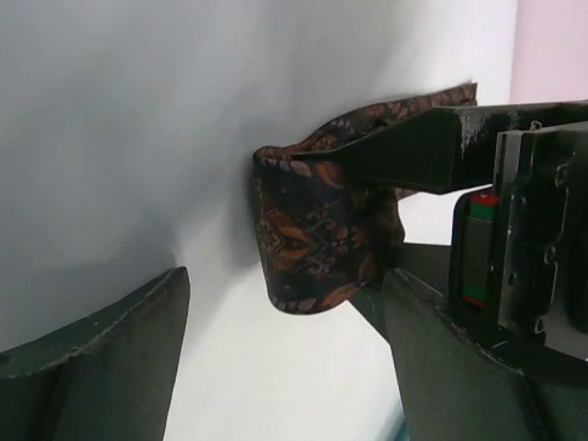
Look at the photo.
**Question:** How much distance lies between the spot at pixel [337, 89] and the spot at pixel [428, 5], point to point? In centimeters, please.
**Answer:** 12.1 centimeters

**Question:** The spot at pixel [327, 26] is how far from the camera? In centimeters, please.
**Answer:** 20.6 centimeters

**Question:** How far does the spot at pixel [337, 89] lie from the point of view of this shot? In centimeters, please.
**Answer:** 22.5 centimeters

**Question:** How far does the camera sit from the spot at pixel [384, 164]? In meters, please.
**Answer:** 0.144 meters

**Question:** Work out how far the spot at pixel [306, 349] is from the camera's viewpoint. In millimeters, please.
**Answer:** 266 millimeters

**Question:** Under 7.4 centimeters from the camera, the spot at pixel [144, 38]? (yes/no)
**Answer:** No

